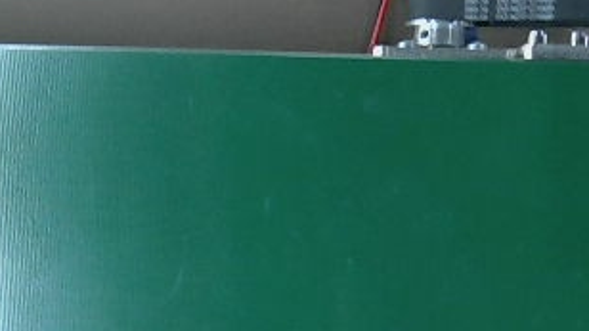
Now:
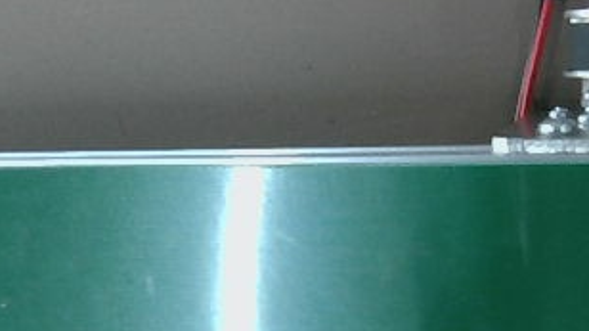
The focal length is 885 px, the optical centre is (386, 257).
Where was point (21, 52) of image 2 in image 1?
out of view
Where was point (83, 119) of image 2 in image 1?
hidden
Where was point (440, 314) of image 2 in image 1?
[341, 149]
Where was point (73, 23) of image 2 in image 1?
out of view
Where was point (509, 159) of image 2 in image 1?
[385, 56]
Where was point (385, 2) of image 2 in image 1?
out of view
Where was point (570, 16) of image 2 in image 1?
out of view
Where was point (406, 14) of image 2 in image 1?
out of view
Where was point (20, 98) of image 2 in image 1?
out of view
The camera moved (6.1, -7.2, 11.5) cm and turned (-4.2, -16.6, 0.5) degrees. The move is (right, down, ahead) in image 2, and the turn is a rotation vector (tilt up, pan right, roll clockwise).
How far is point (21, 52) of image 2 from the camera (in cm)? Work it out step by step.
In image 1: out of view, so can't triangulate
Depth by eye ≈ 27.0 cm
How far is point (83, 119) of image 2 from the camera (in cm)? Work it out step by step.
In image 1: hidden, so can't triangulate
Depth by eye ≈ 27.0 cm
